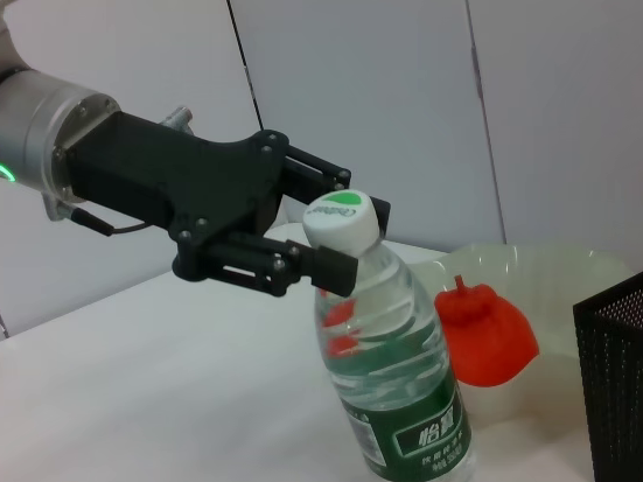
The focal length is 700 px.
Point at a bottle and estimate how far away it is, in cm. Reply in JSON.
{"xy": [390, 396], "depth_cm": 36.3}
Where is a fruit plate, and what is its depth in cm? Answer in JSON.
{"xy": [559, 266], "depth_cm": 56.6}
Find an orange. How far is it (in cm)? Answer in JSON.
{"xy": [488, 334], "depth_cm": 47.5}
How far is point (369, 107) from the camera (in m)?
0.796
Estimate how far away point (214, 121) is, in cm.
95.5
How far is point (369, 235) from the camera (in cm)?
35.4
